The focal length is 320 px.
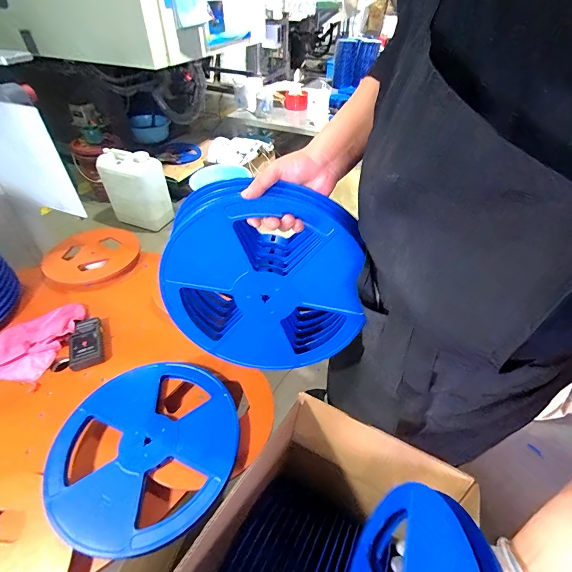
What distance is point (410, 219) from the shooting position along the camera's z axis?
0.861 feet

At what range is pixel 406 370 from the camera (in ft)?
1.38

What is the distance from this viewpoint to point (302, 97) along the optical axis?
2156mm

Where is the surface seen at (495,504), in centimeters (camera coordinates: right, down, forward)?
(46.5, 48.5, 72.1)

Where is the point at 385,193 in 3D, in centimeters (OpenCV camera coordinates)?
(8.6, -8.0, 28.1)

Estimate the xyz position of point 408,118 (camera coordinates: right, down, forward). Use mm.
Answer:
(88, -121, 234)

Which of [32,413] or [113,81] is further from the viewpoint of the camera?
[113,81]

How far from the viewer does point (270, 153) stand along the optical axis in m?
2.06

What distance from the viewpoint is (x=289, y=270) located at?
1.595 ft

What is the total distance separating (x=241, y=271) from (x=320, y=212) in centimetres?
14.6

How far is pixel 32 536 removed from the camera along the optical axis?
51.1 cm

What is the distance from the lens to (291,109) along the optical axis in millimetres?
2149

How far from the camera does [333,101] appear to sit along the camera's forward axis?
205.8 cm

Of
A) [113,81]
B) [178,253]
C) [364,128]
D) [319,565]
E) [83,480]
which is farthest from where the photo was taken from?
[113,81]

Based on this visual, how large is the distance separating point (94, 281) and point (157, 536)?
0.68 metres

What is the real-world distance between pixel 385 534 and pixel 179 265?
48.9 centimetres

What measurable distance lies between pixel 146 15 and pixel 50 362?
1416 millimetres

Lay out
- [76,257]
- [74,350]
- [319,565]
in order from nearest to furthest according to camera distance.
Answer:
[319,565] < [74,350] < [76,257]

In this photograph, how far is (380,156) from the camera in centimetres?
28.0

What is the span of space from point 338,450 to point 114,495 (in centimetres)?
41.7

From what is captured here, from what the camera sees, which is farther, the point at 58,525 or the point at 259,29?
the point at 259,29

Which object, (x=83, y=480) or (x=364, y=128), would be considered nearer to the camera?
(x=364, y=128)

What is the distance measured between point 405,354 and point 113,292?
0.81 m
